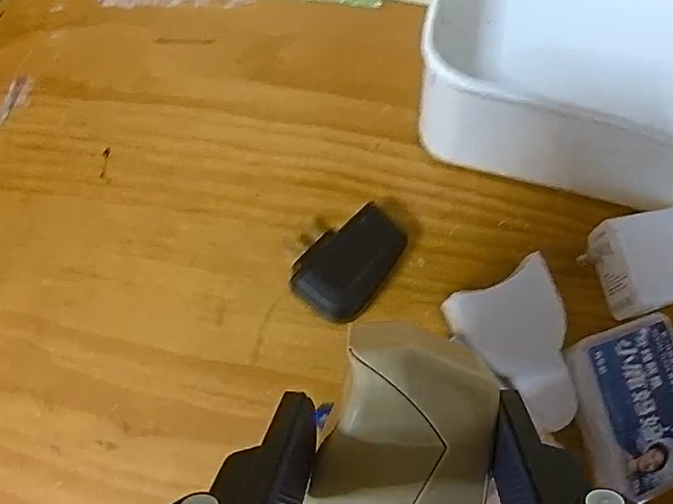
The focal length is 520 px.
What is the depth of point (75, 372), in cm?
24.2
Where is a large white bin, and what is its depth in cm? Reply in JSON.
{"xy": [642, 46], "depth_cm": 35.2}
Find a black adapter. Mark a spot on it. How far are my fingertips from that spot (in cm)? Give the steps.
Where the fingertips would meet: at (395, 409), depth ≈ 13.1 cm
Black adapter: at (350, 262), depth ≈ 25.2 cm
Forward = object depth - fingertip depth = 25.2 - 13.1 = 12.1 cm
Right of the fingertips ≈ -2.2 cm
Down from the fingertips ≈ -4.0 cm
Straight-line distance = sqrt(forward^2 + right^2 + down^2) = sqrt(12.1^2 + (-2.2)^2 + (-4.0)^2) = 12.9 cm
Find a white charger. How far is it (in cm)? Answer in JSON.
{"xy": [647, 262], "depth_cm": 26.0}
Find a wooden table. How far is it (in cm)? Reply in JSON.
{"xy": [57, 258], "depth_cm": 26.0}
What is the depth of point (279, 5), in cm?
33.0
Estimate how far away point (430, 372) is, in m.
0.104
